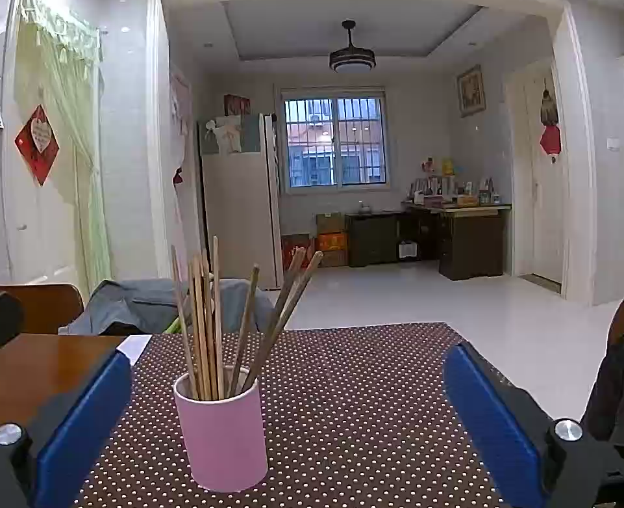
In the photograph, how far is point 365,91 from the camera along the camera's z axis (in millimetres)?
4663

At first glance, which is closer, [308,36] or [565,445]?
[565,445]

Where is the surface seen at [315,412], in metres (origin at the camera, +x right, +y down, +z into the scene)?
(0.007, 0.205, 0.498)

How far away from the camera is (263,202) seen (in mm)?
3893

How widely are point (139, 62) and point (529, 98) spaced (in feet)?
10.943

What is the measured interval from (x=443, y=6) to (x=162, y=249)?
3.009 meters

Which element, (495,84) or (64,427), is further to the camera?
(495,84)

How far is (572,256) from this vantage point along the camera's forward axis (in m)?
2.751

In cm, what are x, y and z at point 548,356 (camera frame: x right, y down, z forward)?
(145.4, 63.1, 211.2)

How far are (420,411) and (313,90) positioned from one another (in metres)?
4.671

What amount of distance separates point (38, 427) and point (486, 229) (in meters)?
4.209

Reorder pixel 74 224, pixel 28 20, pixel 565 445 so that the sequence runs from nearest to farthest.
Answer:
pixel 565 445, pixel 28 20, pixel 74 224

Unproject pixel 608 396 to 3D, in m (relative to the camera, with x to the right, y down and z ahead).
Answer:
(0.585, 0.280, 0.597)

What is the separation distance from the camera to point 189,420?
32.3cm

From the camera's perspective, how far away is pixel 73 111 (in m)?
1.857

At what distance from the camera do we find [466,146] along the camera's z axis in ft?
14.702

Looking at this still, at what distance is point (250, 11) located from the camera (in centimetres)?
283.4

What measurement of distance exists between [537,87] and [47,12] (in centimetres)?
378.0

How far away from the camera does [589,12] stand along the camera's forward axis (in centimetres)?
219.9

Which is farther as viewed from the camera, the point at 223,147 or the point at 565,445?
the point at 223,147

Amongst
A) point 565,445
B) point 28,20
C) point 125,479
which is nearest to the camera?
point 565,445

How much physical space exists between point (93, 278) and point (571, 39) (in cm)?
385.2

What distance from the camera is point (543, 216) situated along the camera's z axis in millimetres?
3308
